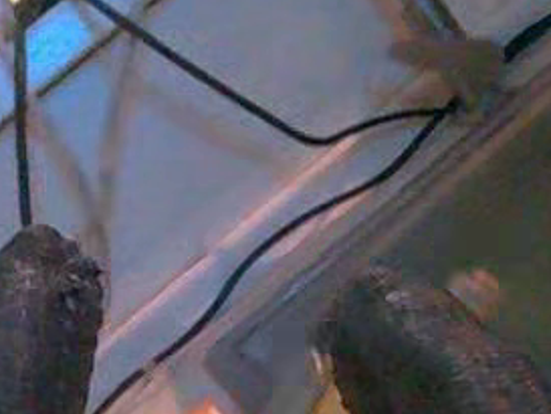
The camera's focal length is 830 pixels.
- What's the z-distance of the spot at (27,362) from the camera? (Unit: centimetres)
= 7.4
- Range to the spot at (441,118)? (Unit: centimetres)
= 60.0
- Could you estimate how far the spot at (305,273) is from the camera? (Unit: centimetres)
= 52.8
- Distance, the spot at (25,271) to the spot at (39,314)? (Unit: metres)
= 0.010
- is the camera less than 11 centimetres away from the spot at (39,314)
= Yes.
